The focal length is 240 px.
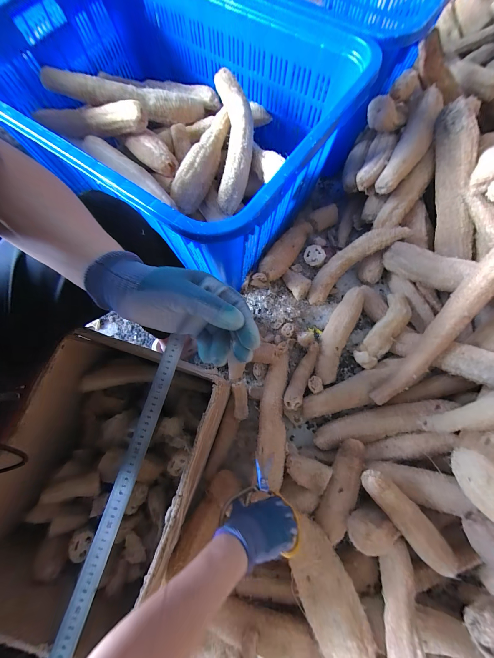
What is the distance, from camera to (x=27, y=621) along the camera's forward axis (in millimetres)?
342

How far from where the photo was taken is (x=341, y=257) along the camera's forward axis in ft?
2.368

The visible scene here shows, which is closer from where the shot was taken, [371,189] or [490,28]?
[371,189]

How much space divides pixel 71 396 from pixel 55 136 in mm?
478

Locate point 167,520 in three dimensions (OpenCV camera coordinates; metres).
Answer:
(-0.114, 0.276, 0.351)

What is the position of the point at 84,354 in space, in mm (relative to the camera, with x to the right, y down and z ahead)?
(-310, 49, 465)

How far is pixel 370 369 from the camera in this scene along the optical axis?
2.168ft

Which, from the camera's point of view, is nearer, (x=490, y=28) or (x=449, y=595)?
(x=449, y=595)

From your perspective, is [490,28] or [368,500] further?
[490,28]

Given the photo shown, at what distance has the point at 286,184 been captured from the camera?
0.417 meters

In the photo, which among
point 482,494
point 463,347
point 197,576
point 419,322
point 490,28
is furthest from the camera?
point 490,28

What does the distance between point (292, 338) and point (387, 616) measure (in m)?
0.575

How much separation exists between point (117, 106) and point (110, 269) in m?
0.633

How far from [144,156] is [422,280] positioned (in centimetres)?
78.0

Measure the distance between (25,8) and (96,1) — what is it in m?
0.179

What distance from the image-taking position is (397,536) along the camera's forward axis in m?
0.510

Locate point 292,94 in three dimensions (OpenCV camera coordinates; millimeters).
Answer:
(119, -617, 640)

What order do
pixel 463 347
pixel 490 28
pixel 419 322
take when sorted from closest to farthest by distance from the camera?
pixel 463 347 → pixel 419 322 → pixel 490 28

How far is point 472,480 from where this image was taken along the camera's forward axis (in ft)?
1.177

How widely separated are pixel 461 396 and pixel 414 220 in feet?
1.658

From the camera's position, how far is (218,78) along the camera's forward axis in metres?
0.612

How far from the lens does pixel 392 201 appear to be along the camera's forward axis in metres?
0.689

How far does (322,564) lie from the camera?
466 mm
